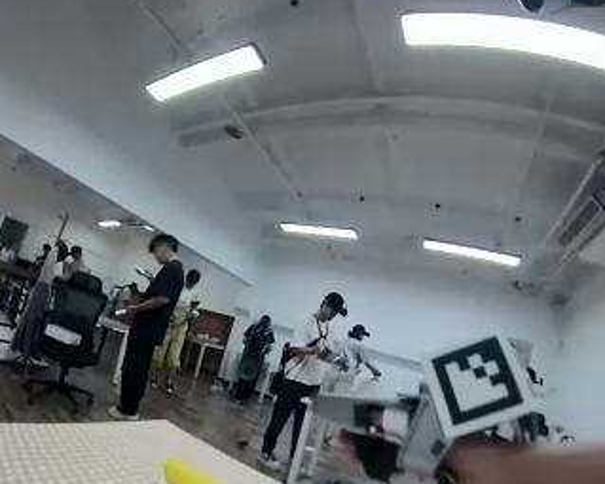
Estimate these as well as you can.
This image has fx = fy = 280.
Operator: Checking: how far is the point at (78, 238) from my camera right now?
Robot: Approx. 542.5 centimeters.
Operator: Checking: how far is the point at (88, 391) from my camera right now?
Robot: Approx. 214.9 centimeters.
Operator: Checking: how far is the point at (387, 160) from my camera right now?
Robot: Approx. 344.4 centimeters.
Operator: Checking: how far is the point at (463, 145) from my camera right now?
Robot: Approx. 281.2 centimeters.
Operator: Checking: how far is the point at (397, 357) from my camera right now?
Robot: Approx. 418.0 centimeters.
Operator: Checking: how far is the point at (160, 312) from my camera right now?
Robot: Approx. 231.1 centimeters.
